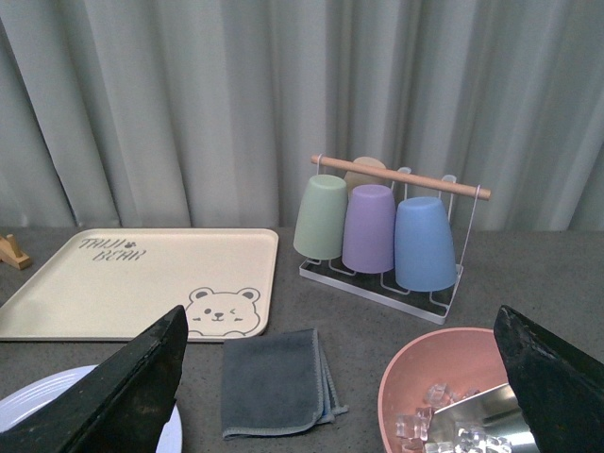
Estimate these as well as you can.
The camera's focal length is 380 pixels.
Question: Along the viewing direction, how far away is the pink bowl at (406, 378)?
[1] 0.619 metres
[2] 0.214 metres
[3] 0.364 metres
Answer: 3

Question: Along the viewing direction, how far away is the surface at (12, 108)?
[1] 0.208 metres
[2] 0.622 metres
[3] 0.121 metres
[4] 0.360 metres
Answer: 2

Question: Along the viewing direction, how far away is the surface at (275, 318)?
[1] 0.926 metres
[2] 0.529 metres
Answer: 2

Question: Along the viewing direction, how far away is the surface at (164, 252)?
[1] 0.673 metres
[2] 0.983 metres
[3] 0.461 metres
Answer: 1

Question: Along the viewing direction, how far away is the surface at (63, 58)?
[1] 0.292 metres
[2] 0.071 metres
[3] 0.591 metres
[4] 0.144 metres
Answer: 3

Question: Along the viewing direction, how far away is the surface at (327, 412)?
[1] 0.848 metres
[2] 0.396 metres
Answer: 2

